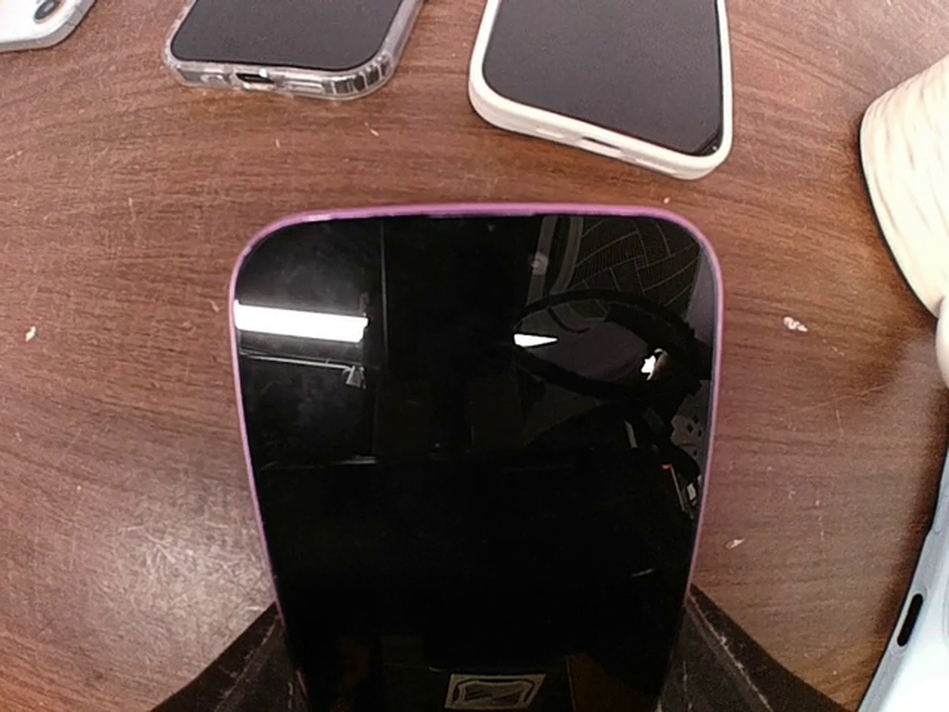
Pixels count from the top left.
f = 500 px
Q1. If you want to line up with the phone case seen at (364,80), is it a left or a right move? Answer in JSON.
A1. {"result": "left"}

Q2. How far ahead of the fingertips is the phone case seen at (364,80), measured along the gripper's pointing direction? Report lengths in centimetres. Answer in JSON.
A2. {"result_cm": 7.5}

